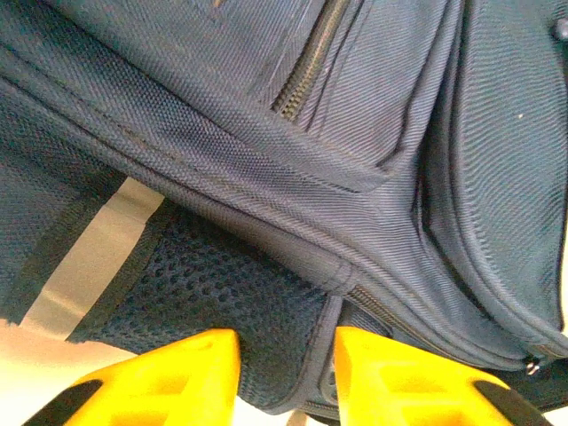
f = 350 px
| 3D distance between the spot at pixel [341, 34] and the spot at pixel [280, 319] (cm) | 8.0 |
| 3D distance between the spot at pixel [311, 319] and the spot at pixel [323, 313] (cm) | 0.4 |
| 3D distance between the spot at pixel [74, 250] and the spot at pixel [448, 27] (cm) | 13.9 |
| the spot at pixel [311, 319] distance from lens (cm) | 9.9 |
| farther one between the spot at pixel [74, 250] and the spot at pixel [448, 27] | spot at pixel [448, 27] |
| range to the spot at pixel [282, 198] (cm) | 8.6 |
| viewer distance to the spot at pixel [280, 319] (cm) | 9.7 |
